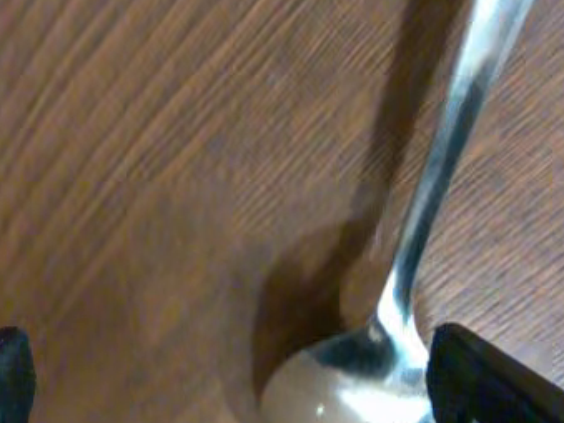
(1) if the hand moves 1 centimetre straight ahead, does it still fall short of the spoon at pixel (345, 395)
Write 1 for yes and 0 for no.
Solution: 1
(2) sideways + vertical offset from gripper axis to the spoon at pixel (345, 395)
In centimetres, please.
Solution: It's 2.8 centimetres to the right and 3.6 centimetres down in the gripper's frame.
